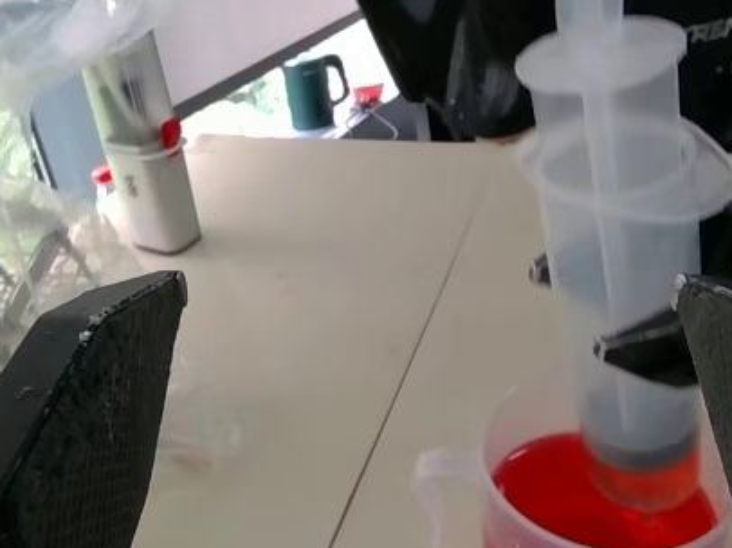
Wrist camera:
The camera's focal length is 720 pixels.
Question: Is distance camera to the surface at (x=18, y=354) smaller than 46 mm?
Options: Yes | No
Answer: No

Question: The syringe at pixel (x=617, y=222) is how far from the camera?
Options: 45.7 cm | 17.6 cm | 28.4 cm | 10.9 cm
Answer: 17.6 cm

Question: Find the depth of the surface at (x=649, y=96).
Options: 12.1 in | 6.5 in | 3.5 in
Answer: 6.5 in

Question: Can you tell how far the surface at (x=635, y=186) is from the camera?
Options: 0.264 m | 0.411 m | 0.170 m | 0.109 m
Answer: 0.170 m

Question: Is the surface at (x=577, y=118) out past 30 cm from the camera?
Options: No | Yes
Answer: No

